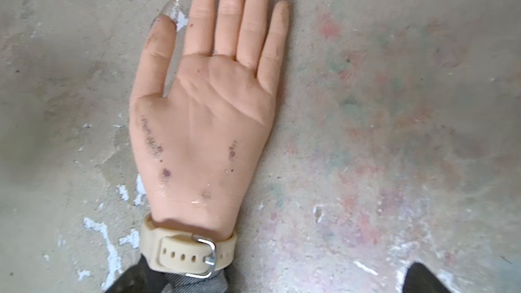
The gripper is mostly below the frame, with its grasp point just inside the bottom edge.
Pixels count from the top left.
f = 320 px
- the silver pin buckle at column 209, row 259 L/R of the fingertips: left
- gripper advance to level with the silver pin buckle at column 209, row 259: 56mm
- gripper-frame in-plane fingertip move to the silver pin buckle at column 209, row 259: left: 35mm, down: 61mm
